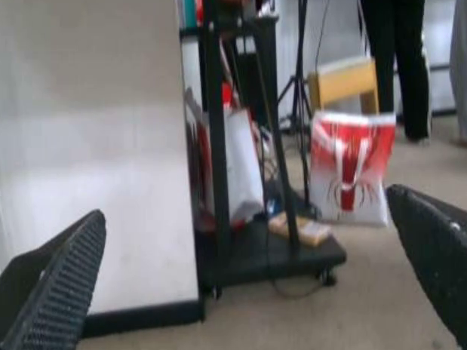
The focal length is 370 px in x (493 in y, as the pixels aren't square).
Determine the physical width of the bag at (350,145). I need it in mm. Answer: approx. 254 millimetres
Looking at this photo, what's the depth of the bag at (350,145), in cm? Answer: approx. 132 centimetres
